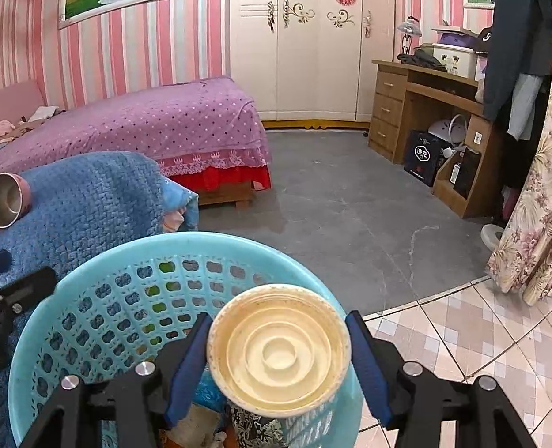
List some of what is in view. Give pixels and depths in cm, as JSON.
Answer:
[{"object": "cream paper bowl", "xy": [278, 350], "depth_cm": 10.4}]

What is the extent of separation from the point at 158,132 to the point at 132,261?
85.9cm

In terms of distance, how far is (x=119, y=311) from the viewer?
0.229 meters

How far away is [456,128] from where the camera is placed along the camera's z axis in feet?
4.479

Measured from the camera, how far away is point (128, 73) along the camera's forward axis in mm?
2272

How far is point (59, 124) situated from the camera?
1.209 meters

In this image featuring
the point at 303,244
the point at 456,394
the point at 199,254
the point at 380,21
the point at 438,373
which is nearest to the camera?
the point at 456,394

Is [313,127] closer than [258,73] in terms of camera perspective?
No

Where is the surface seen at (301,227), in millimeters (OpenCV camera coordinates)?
(107, 13, 1145)

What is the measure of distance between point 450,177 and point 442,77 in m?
0.644

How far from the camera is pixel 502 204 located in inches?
44.50

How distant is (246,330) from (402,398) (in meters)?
0.070

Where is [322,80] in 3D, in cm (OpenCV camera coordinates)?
(42.5, -133.2, 225.3)

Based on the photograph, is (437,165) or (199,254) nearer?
(199,254)

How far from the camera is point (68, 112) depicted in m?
1.797

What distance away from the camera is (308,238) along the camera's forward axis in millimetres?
1078

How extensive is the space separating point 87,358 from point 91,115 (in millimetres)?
1519

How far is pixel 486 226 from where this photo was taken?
1.118 m
